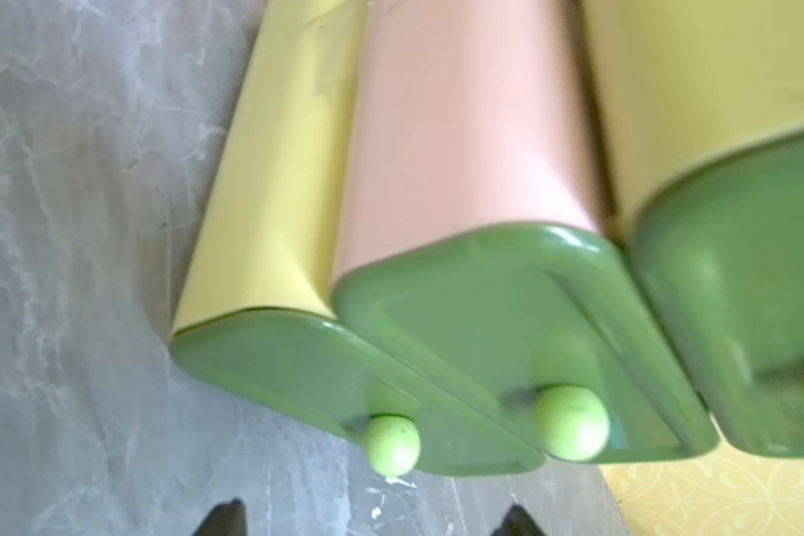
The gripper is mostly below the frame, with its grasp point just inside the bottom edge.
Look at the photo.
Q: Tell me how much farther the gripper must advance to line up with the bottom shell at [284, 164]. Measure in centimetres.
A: 10.2 cm
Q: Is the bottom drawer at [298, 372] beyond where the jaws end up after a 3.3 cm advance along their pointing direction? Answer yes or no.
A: yes
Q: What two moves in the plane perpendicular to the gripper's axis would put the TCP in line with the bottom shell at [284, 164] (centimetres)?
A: left by 2.6 cm; up by 3.5 cm
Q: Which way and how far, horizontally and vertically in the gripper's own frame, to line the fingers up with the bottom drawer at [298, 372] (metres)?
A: left by 0.021 m; down by 0.023 m
